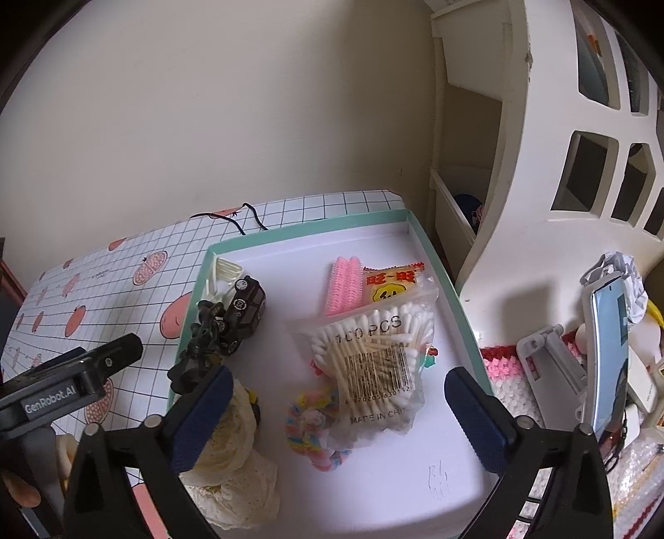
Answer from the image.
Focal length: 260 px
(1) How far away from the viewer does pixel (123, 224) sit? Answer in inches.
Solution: 15.8 inches
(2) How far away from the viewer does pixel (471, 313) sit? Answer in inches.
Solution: 7.6 inches
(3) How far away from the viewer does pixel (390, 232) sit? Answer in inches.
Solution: 10.7 inches
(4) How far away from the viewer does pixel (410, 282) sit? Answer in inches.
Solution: 7.6 inches
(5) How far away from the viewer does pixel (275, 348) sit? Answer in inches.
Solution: 8.2 inches
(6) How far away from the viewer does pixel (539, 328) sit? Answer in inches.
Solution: 7.1 inches
